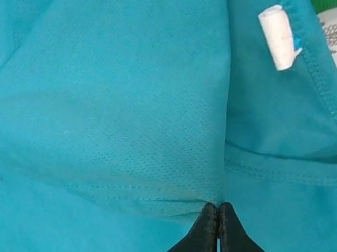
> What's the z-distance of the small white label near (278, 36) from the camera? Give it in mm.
176 millimetres
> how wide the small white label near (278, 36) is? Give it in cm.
1.2 centimetres
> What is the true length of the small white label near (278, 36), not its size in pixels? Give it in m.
0.028 metres
